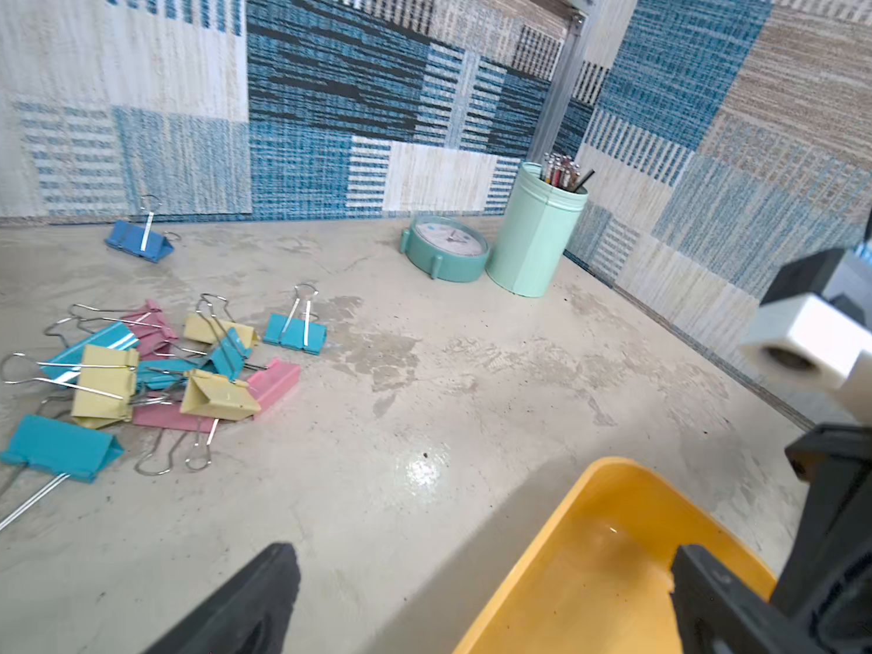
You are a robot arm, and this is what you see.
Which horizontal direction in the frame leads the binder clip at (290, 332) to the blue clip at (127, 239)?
Left

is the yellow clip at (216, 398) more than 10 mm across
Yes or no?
Yes

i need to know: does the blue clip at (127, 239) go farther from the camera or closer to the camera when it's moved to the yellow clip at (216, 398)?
Closer

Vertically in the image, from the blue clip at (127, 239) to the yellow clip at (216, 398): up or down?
Down

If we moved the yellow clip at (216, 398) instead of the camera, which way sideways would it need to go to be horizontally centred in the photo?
Right

